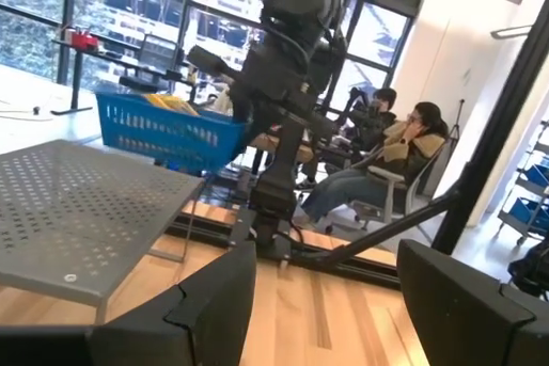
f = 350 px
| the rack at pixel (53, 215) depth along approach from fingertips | 0.219 meters |
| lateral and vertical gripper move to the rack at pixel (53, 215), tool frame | left: 0.258 meters, then down: 0.081 meters |
